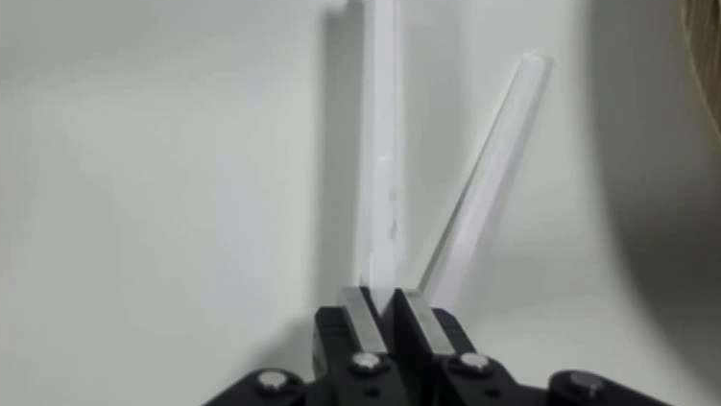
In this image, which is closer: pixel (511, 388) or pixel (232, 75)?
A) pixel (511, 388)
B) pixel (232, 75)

A

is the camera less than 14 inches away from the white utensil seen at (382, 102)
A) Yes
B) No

A

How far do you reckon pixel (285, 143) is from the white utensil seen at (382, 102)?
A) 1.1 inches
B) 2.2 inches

A

